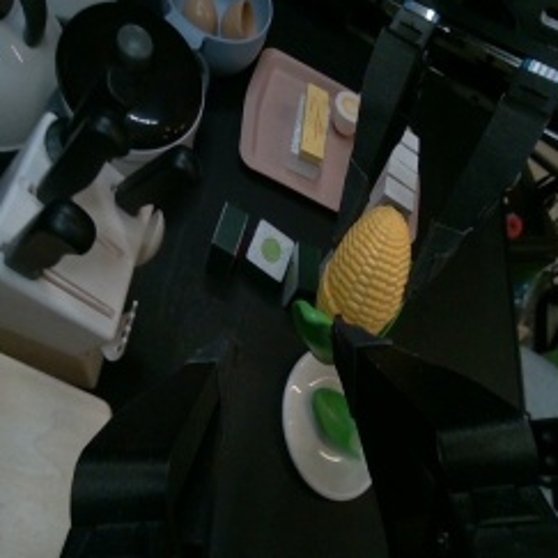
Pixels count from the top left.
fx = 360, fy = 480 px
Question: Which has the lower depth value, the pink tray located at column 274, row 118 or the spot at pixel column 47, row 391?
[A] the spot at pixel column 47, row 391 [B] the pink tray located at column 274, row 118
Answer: [A] the spot at pixel column 47, row 391

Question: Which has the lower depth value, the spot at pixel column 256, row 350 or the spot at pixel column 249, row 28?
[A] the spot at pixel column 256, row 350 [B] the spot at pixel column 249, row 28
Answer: [A] the spot at pixel column 256, row 350

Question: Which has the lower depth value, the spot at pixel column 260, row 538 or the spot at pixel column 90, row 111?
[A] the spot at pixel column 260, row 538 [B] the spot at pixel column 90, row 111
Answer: [B] the spot at pixel column 90, row 111

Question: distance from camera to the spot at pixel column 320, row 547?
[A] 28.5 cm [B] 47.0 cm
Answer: [A] 28.5 cm

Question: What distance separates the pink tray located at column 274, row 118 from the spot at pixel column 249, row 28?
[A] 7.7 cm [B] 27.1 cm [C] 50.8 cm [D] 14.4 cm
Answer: [A] 7.7 cm

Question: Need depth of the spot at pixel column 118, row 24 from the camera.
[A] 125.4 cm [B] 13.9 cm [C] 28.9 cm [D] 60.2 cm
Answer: [C] 28.9 cm

